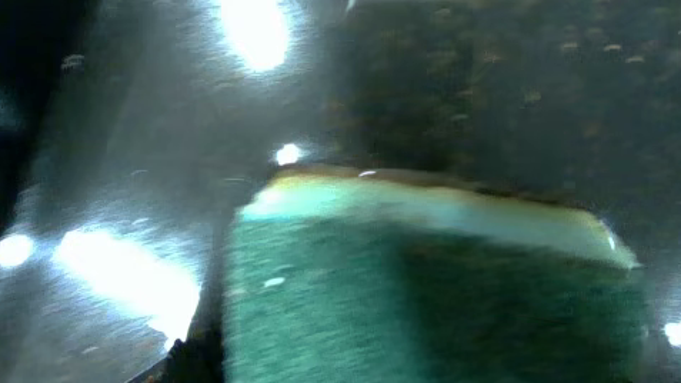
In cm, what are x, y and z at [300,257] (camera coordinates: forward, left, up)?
(6.4, 0.5, -0.9)

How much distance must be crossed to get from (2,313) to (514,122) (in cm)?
11.1

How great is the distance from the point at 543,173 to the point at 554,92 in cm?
1.5

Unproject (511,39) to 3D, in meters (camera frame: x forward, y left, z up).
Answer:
(0.078, -0.030, 0.026)

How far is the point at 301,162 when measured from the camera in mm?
88

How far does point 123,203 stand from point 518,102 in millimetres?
77

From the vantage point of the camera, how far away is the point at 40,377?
106 mm

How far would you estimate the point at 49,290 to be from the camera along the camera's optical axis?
0.328ft

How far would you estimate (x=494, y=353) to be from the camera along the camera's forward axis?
0.213 ft

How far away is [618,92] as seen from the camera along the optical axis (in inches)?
3.09

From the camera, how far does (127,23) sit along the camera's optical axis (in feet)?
0.277

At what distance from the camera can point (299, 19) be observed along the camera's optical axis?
81 millimetres

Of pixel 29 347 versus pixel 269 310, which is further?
pixel 29 347

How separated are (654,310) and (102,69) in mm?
116

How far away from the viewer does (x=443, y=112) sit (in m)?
0.083

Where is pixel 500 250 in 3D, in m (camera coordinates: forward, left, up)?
(0.060, -0.022, -0.008)

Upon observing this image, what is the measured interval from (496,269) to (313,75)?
46 mm

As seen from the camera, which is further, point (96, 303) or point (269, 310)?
point (96, 303)

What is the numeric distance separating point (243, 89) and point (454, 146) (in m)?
0.040

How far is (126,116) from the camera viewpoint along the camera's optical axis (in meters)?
0.089
